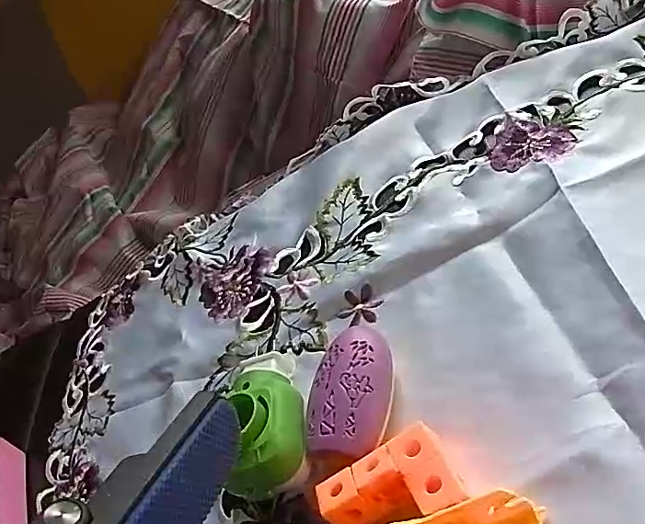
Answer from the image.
Operator: Range to pixel [259, 366] in m?
Robot: 0.337 m from the camera.
Operator: Range to pixel [146, 394] in m?
Robot: 0.375 m from the camera.
Operator: Range to pixel [13, 79] in m?
Robot: 0.944 m from the camera.
Operator: Range to pixel [143, 302] in m?
Robot: 0.454 m from the camera.
Operator: Range to pixel [430, 493] in m?
Robot: 0.208 m from the camera.
Operator: Range to pixel [176, 203] in m?
Robot: 0.674 m from the camera.
Operator: Can you measure pixel [430, 493] to pixel [13, 79] in m?
Robot: Just about 1.074 m.
